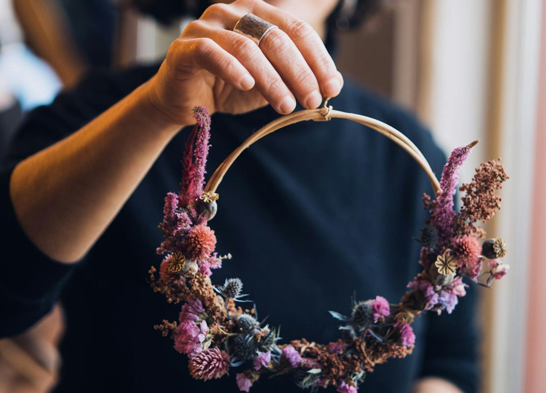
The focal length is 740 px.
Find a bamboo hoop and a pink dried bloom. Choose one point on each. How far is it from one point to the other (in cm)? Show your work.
Bamboo hoop: pixel (321, 117), depth ≈ 72.3 cm
Pink dried bloom: pixel (447, 194), depth ≈ 72.7 cm
Offset in the image plane ≈ 14.6 cm
Depth offset = 72.7 − 72.3 = 0.4 cm
Straight-line distance = √(offset in the image plane² + depth offset²) = √(14.6² + 0.4²) = 14.6 cm
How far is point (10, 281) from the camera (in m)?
0.896
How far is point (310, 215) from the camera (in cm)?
97.3
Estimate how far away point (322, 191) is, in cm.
101.9
